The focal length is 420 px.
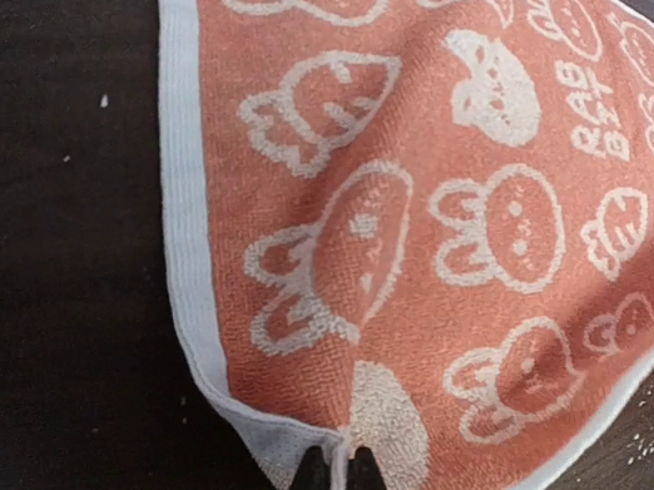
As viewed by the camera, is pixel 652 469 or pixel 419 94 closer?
pixel 419 94

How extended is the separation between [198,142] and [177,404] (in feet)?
0.256

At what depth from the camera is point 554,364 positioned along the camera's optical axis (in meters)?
0.150

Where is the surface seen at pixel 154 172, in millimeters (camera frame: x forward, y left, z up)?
(117, 51, 22)

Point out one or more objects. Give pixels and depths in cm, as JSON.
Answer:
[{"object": "orange towel", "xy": [424, 248], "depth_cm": 13.8}]

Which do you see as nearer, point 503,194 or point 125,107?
point 125,107

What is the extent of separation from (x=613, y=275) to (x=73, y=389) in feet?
0.723

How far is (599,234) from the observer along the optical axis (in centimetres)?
16.7

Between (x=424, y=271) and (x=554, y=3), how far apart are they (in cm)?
17.9

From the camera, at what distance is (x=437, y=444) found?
13.2 cm

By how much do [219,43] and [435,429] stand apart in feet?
0.496

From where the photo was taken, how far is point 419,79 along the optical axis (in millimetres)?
143

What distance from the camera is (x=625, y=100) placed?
0.633ft

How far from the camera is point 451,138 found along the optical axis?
0.147 m

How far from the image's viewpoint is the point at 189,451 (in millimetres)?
109

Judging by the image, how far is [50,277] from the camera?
0.104 metres

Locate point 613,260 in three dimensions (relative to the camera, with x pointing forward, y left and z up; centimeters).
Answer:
(16.9, -13.6, -0.7)

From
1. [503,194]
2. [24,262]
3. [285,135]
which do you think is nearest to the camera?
[24,262]
